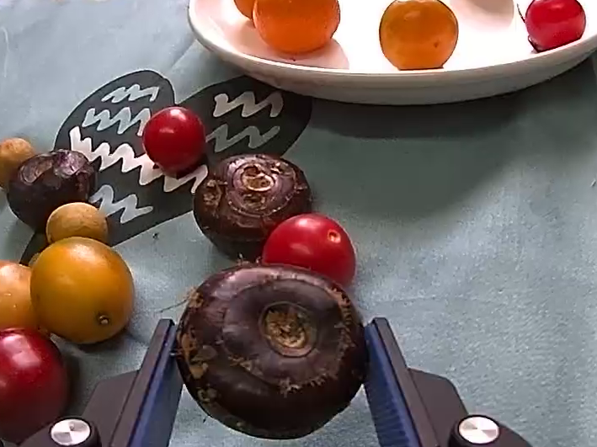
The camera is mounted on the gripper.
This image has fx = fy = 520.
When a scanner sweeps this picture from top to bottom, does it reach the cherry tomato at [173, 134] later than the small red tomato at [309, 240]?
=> no
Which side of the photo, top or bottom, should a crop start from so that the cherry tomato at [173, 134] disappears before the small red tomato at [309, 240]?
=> top
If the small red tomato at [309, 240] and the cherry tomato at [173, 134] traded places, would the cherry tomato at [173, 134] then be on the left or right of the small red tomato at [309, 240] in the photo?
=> right
